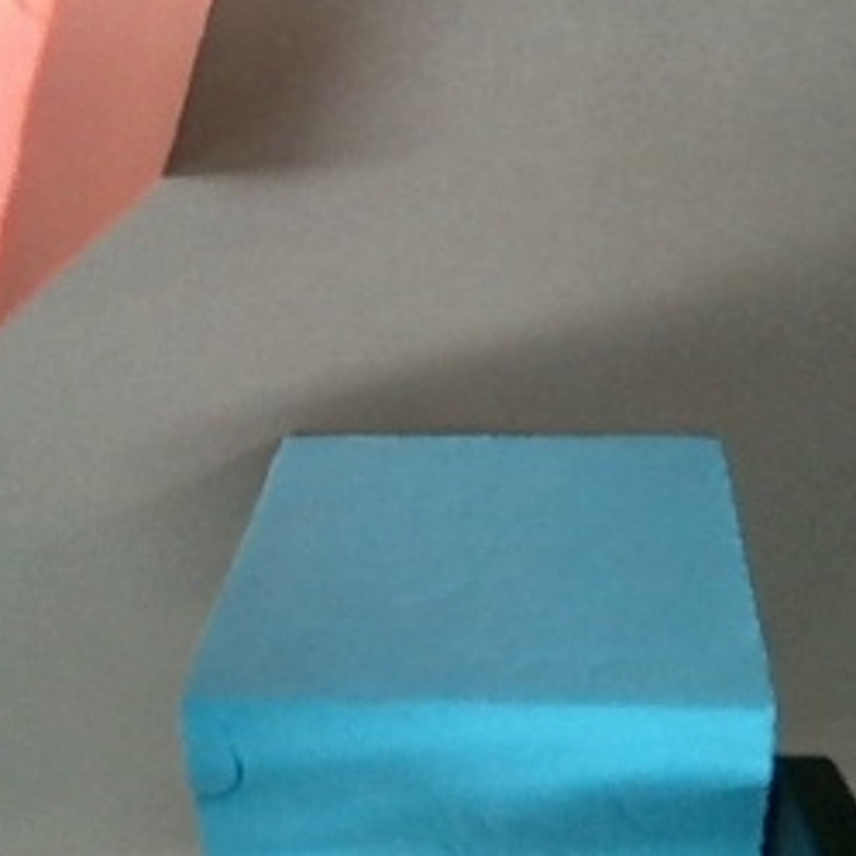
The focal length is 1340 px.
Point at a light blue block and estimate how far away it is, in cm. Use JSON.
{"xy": [483, 709], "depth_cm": 13.3}
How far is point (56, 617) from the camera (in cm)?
20.6
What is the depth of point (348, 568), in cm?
15.7
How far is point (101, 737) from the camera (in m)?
0.21
